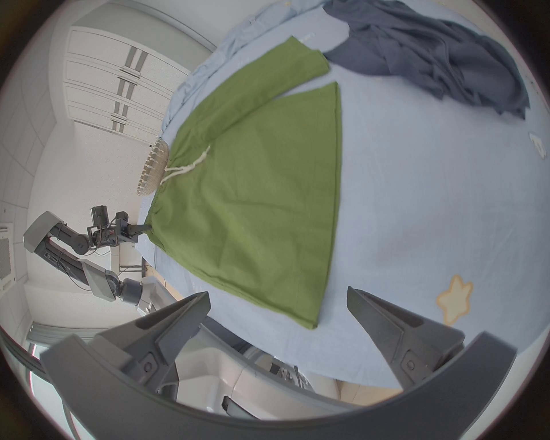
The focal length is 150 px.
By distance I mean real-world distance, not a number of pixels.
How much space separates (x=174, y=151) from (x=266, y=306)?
478 millimetres

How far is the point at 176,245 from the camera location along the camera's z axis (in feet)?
0.80

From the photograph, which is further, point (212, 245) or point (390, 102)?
point (212, 245)

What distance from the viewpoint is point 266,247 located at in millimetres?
152

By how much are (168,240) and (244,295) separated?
0.701 feet

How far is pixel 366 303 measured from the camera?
6.6cm

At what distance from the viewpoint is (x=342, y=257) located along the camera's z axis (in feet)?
0.38

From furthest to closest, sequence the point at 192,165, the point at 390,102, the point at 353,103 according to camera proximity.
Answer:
the point at 192,165 → the point at 353,103 → the point at 390,102

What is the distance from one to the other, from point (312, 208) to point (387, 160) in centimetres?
7.9

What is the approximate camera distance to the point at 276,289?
14.0 cm

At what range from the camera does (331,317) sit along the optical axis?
0.362ft

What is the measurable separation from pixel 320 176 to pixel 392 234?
81 mm

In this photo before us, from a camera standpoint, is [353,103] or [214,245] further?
[214,245]

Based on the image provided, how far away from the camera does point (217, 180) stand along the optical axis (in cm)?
23.2

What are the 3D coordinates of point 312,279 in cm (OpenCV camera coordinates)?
(3.3, 5.0, 11.9)

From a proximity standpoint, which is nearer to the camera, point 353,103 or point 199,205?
point 353,103

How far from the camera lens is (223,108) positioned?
0.714 feet

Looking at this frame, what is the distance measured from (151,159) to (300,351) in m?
0.66

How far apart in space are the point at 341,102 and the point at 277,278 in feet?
0.67

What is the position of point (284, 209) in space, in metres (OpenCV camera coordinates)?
(0.009, -0.011, 0.150)

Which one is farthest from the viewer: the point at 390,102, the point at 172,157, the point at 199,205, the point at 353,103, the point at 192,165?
the point at 172,157

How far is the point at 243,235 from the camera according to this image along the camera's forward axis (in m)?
0.17

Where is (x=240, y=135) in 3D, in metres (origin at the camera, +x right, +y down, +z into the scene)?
(-0.057, -0.140, 0.221)
